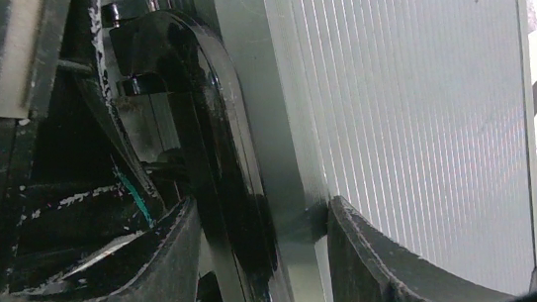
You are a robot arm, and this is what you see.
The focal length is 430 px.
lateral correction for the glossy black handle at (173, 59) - Left
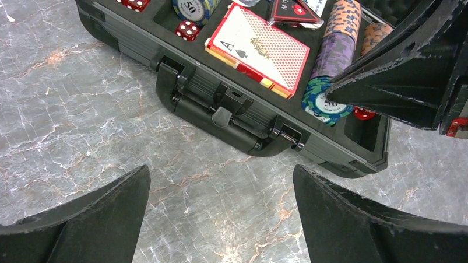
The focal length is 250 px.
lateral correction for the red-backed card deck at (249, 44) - Right
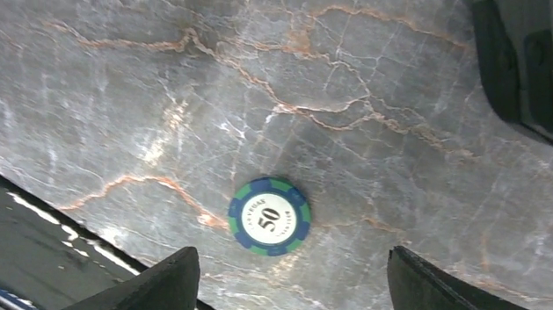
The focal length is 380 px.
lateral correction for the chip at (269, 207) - Left
